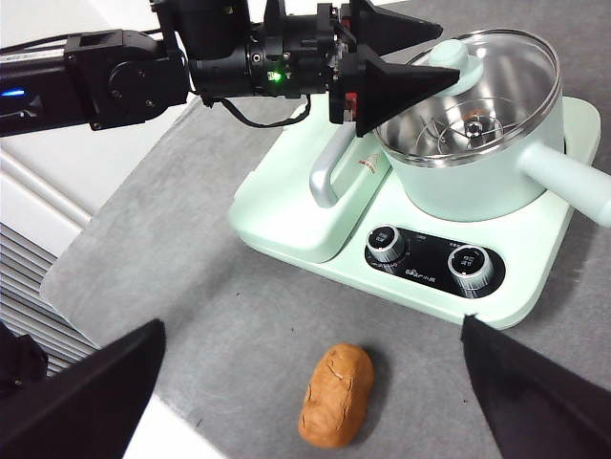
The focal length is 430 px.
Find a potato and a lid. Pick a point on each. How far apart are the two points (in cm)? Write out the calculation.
Potato: pixel (335, 395), depth ≈ 37.3 cm
Lid: pixel (468, 86), depth ≈ 34.6 cm
Gap across the image ≈ 27.8 cm
Depth gap = 37.3 − 34.6 = 2.7 cm
Straight-line distance = √(gap across the image² + depth gap²) = √(27.8² + 2.7²) = 27.9 cm
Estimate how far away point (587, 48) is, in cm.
52.3
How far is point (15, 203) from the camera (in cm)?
131.4
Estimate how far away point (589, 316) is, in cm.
35.7
